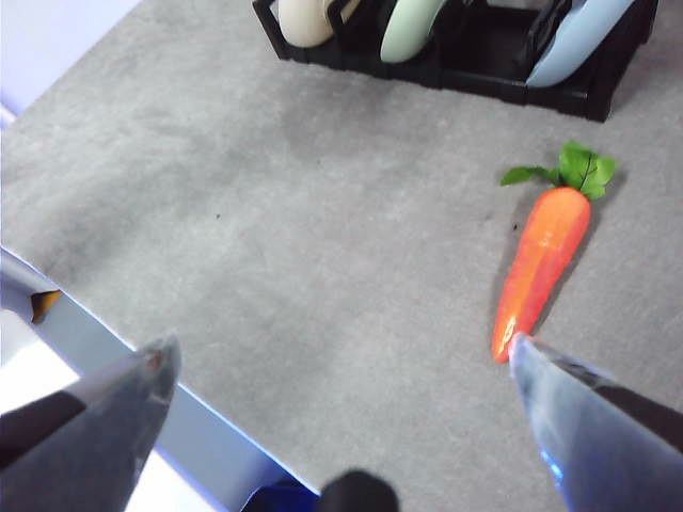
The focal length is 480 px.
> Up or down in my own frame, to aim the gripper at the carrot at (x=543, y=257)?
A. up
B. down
B
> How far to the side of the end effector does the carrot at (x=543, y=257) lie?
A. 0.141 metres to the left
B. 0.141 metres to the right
B
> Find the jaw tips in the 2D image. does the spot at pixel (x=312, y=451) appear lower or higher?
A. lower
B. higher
A
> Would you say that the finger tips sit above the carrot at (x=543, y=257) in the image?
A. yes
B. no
B
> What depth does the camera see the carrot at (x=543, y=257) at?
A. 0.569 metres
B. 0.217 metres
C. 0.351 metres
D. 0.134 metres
C
